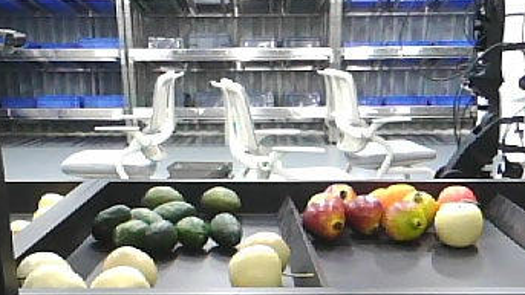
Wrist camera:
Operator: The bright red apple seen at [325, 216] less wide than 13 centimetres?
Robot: yes
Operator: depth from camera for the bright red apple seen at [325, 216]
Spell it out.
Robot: one hundred thirty-four centimetres
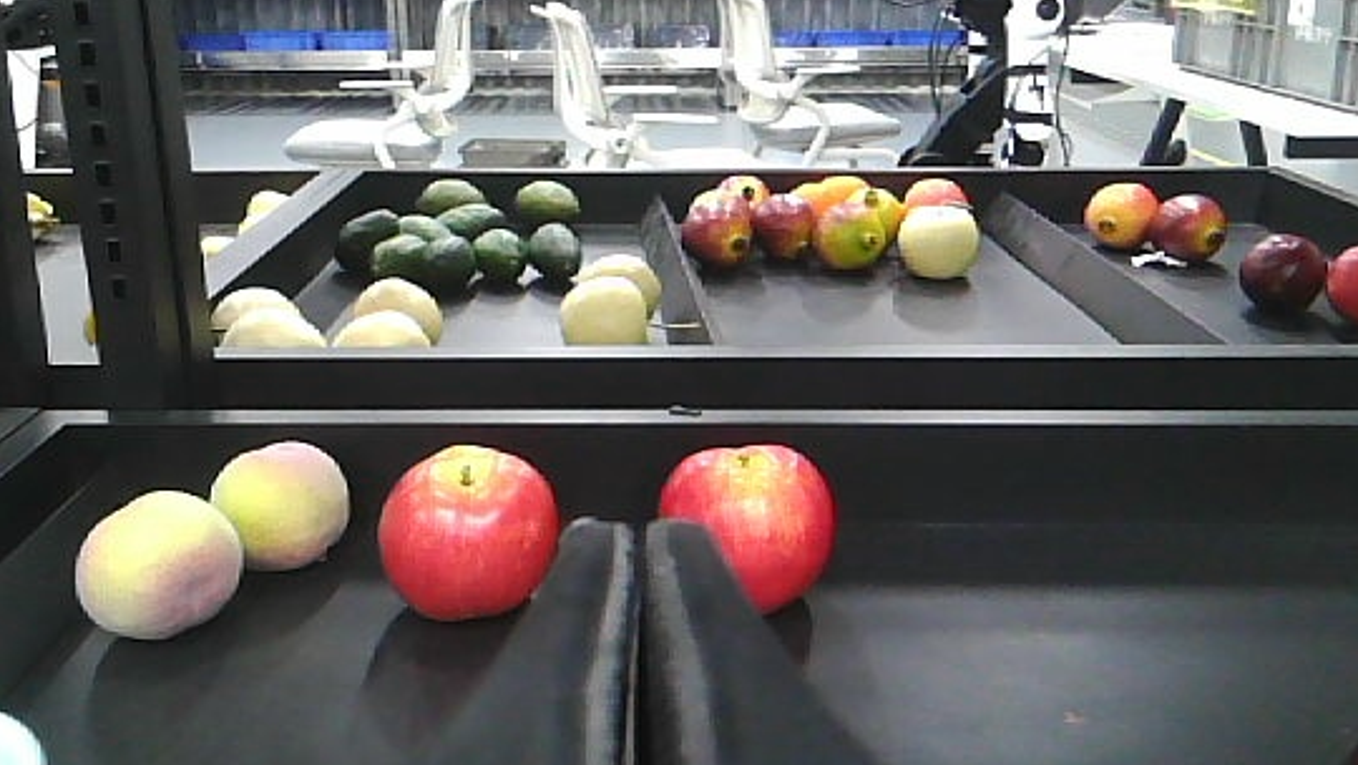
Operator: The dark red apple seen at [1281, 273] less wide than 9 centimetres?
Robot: yes
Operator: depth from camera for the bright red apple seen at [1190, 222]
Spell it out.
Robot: one hundred thirty-five centimetres
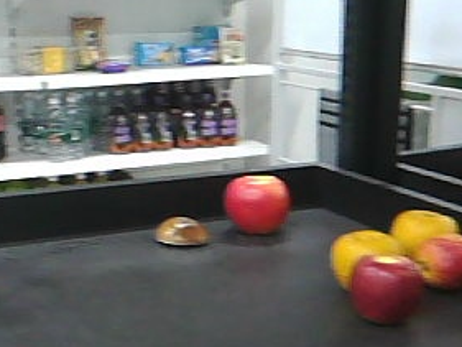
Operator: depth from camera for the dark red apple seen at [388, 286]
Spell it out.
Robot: eighty-seven centimetres
